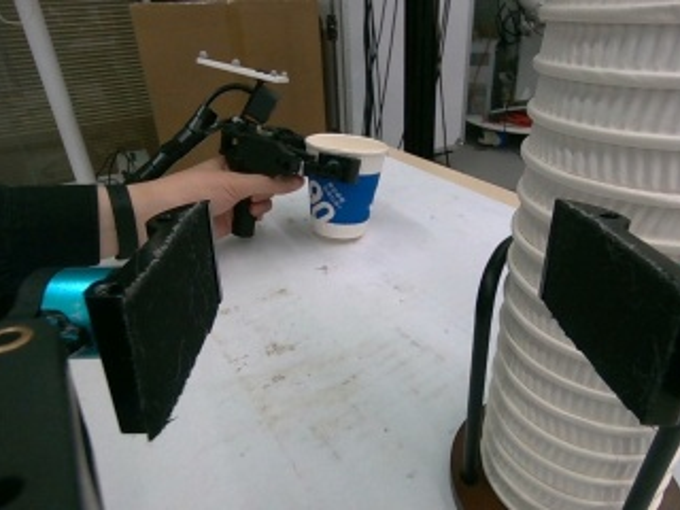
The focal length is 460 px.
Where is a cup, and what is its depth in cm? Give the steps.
Pixel: (338, 198)
Edge pixels: (309, 187), (375, 187)
Size in pixels = 375 - 309 = 66 px
Actual size ~ 6.5 cm
Distance from the camera = focal length * actual size / size in pixels = 460 * 6.5 / 66 = 45.3 cm
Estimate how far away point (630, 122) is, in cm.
12.0
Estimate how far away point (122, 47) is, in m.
2.457
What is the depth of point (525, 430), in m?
0.187
